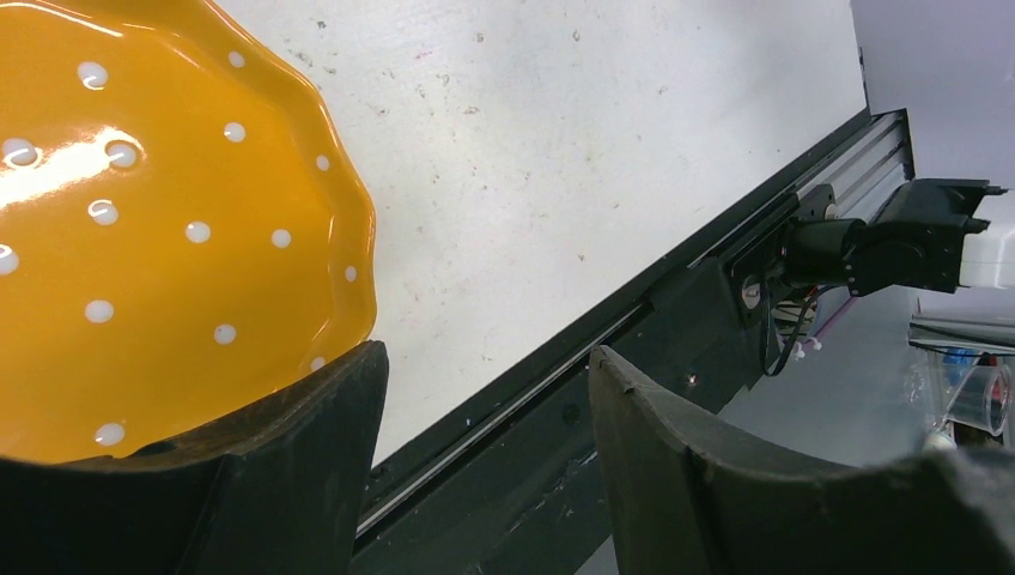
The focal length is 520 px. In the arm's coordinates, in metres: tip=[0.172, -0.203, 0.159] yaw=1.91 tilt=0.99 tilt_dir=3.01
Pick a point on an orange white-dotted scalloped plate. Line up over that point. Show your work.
Orange white-dotted scalloped plate: at (188, 210)
Going straight down, the gripper lands at: (374, 324)
Offset right in the image ≈ -0.069 m
Offset up in the image ≈ 0.045 m
Image right, in the arm's axes = (cos(yaw), sin(yaw)) = (cos(1.91), sin(1.91)) = (-0.333, 0.943)
Image up, in the arm's axes = (-sin(yaw), cos(yaw)) = (-0.943, -0.333)
Move = offset right × image right + offset up × image up = -0.069 × (-0.333, 0.943) + 0.045 × (-0.943, -0.333) = (-0.019, -0.080) m
Goal = tip + move = (0.172, -0.203) + (-0.019, -0.080) = (0.153, -0.283) m
Length of the move = √((-0.019)² + (-0.080)²) = 0.082 m
Already lined up (within 0.02 m)? 0.082 ≥ 0.02, so no
